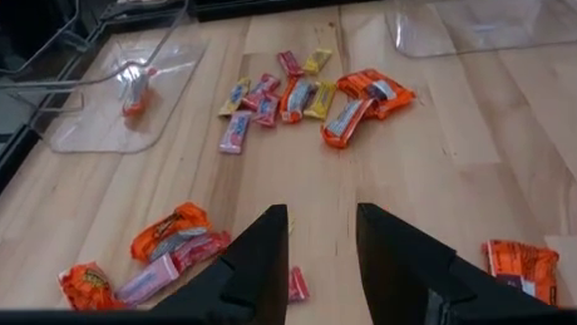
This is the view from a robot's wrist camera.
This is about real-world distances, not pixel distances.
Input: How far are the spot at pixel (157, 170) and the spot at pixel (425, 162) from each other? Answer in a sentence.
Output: Taking depth into account, the spot at pixel (157, 170) and the spot at pixel (425, 162) are 27.3 cm apart.
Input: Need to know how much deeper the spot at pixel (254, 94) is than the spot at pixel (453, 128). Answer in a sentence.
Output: Relative to the camera, the spot at pixel (254, 94) is deeper than the spot at pixel (453, 128) by 6.7 cm.
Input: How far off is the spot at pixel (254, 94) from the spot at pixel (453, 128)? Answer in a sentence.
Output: The estimated distance from the spot at pixel (254, 94) to the spot at pixel (453, 128) is 22.2 cm.
